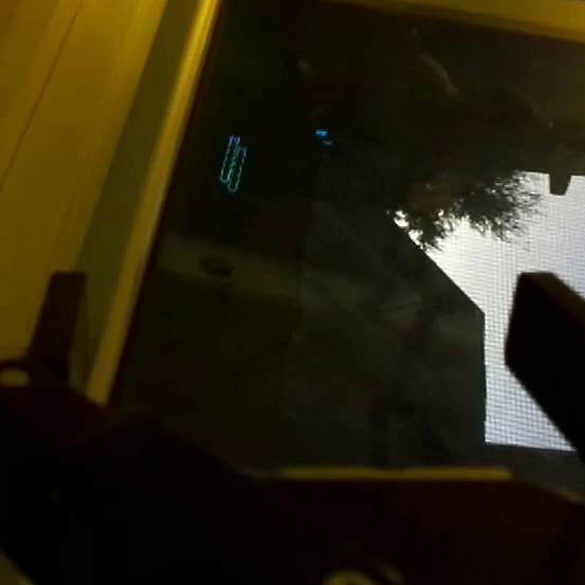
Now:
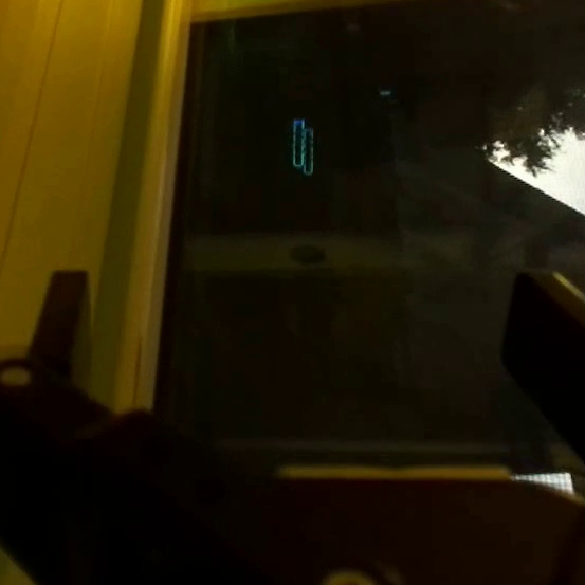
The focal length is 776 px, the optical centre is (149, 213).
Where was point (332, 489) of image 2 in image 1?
on the gripper
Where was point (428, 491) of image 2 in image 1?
on the gripper
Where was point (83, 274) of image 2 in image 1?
on the gripper
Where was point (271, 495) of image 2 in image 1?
on the gripper
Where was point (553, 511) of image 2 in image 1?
on the gripper
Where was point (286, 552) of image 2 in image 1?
on the gripper
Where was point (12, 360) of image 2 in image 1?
on the gripper
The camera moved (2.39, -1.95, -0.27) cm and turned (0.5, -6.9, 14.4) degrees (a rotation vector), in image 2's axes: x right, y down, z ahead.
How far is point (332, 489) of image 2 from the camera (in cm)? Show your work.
In image 1: it moves with the camera, so can't triangulate
Estimated depth ≈ 9.4 cm
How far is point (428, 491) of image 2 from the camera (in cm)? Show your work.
In image 1: it moves with the camera, so can't triangulate
Estimated depth ≈ 9.4 cm
